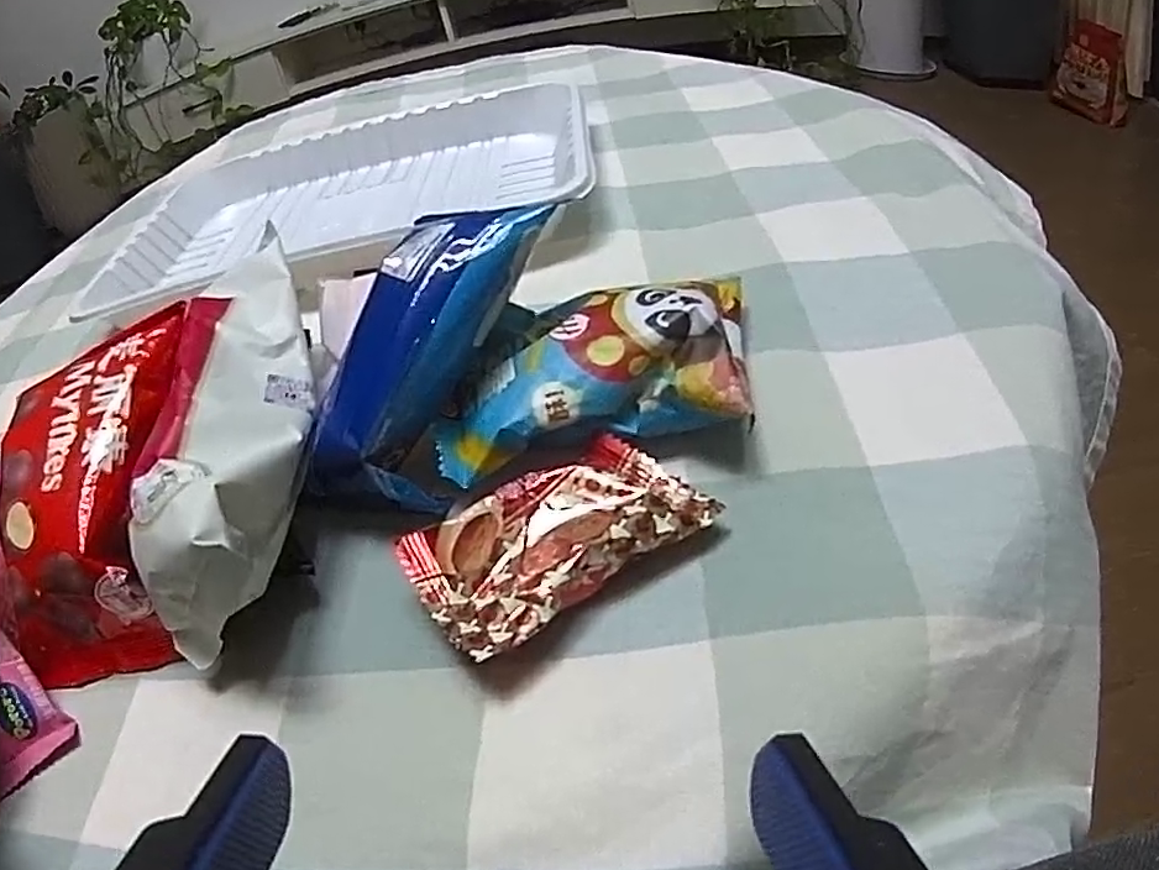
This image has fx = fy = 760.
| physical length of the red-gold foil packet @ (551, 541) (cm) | 7.3 |
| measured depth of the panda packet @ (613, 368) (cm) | 20.6 |
